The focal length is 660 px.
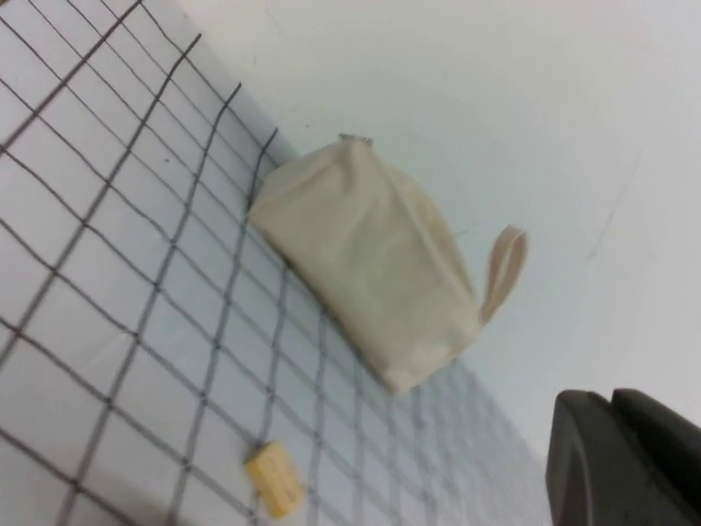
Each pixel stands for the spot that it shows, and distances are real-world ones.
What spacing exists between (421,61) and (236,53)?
16.1 cm

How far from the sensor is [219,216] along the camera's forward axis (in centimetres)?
45.3

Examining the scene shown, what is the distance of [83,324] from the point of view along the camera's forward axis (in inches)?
11.64

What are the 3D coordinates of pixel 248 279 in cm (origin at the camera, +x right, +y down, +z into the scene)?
(-6.6, 0.5, 44.5)

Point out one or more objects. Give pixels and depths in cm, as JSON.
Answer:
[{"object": "pencil case", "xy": [368, 263], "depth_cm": 48.6}, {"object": "eraser", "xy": [274, 479], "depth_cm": 34.9}]

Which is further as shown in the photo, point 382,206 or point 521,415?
point 521,415

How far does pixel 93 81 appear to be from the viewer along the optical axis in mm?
401

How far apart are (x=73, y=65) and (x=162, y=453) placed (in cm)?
23.5

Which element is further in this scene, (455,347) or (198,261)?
(455,347)

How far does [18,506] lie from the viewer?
229 mm

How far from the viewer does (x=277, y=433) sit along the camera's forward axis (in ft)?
1.28

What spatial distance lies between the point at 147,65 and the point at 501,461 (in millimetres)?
557

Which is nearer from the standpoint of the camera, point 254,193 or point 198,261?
point 198,261

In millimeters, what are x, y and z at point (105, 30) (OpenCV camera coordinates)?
(-160, -161, 443)

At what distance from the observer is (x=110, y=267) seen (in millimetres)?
330

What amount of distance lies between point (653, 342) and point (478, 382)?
196 millimetres

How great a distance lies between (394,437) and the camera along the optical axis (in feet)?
1.74

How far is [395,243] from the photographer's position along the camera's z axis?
1.562 feet
